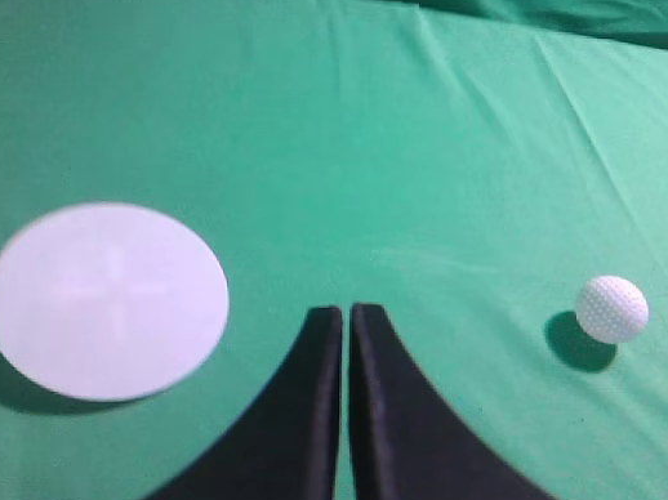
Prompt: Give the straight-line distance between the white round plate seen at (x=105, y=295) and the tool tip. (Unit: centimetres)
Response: 24.7

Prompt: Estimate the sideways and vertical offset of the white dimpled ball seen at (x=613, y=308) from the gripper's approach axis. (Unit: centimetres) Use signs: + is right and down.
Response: [+15.4, +12.5]

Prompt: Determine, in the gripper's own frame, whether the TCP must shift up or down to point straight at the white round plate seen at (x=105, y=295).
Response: down

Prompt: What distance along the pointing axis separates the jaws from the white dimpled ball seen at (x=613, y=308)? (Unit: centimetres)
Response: 21.8

